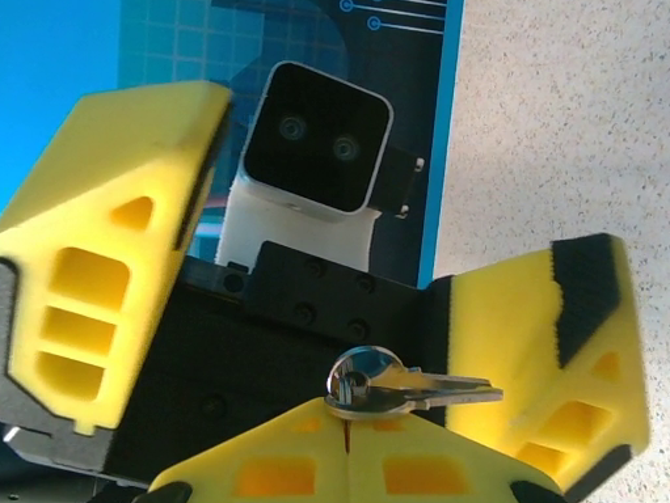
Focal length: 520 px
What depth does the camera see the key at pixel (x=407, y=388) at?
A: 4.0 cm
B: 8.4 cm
B
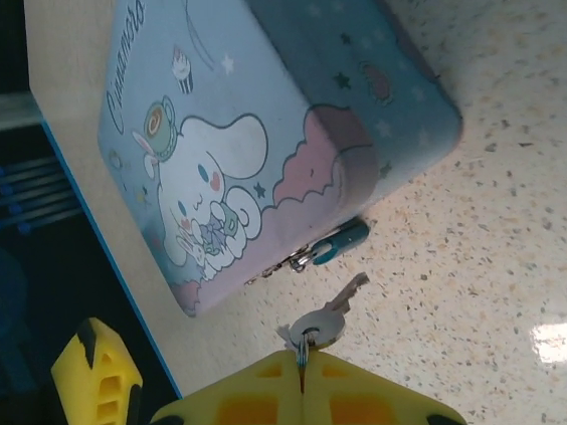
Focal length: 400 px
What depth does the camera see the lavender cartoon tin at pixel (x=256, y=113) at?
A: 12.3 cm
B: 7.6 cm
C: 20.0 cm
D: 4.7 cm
A
